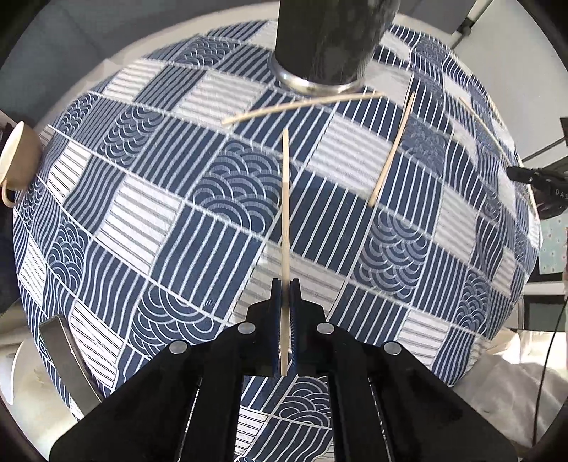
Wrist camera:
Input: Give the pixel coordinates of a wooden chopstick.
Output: (284, 198)
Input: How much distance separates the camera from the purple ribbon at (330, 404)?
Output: No purple ribbon in view, so I can't say.
